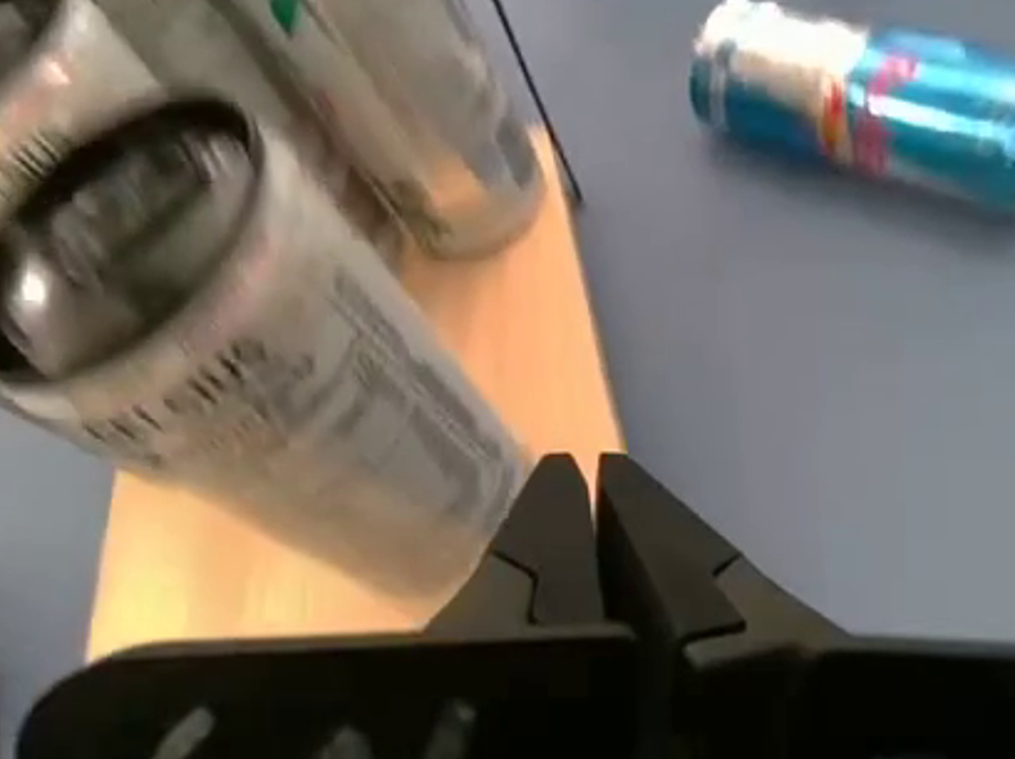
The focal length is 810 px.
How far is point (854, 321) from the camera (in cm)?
27.6
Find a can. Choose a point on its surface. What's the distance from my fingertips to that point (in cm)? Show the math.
Where the fingertips would meet: at (599, 489), depth: about 10.9 cm
Can: at (909, 105), depth: about 26.9 cm
Forward = object depth - fingertip depth = 26.9 - 10.9 = 16.0 cm
Right of the fingertips: about 12.0 cm
Down from the fingertips: about -10.2 cm
Straight-line distance = sqrt(forward^2 + right^2 + down^2) = sqrt(16.0^2 + 12.0^2 + (-10.2)^2) = 22.5 cm
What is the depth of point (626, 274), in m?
0.326
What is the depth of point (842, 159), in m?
0.301
